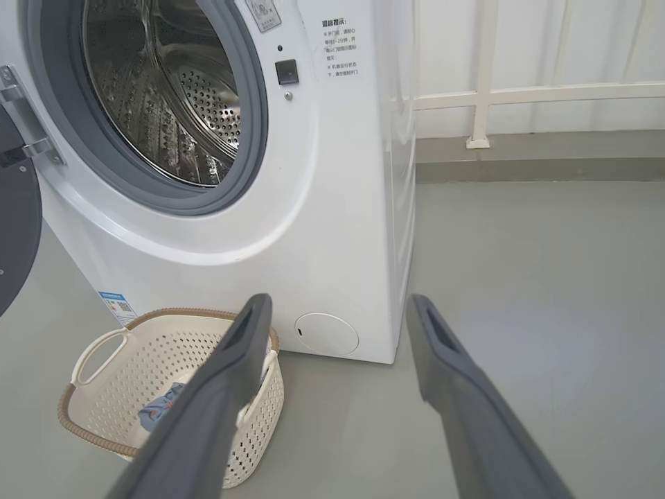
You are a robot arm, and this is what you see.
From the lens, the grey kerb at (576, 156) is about 96.7 centimetres away.
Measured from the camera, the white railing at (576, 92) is 95.6 centimetres away.
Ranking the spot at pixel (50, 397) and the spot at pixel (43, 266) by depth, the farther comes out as the spot at pixel (43, 266).
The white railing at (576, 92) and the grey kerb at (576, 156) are 18.0 centimetres apart.
